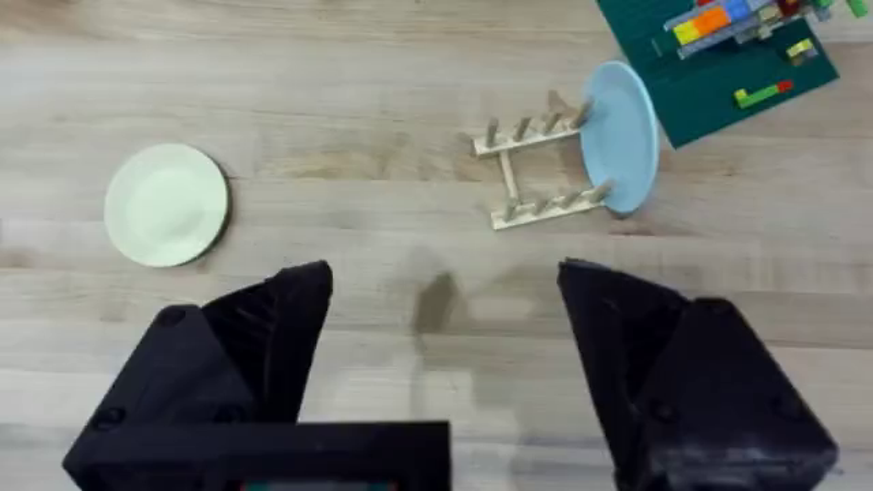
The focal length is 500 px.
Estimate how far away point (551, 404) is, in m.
0.420
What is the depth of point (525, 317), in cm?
43.1
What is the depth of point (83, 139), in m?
0.477
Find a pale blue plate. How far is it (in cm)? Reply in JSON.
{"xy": [624, 137], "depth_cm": 37.4}
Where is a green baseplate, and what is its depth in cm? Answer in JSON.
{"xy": [709, 68], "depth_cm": 45.0}
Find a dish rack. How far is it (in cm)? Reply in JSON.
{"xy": [547, 172], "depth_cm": 44.8}
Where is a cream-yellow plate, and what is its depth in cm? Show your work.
Pixel: (168, 205)
Edge pixels: (104, 205), (229, 205)
Span in pixels = 229 - 104 = 125 px
True span ≈ 12.0 cm
Depth = focal length × true span / span in pixels = 500 × 12.0 / 125 = 48.0 cm
